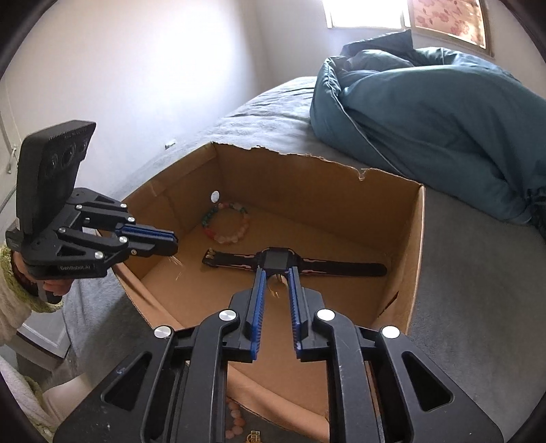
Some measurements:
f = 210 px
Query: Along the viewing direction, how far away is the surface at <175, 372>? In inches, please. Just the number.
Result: 2.1
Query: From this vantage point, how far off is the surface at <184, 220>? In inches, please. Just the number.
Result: 11.9
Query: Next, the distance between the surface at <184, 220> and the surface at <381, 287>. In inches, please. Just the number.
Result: 11.4
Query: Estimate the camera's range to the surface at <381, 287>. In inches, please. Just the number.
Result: 8.6
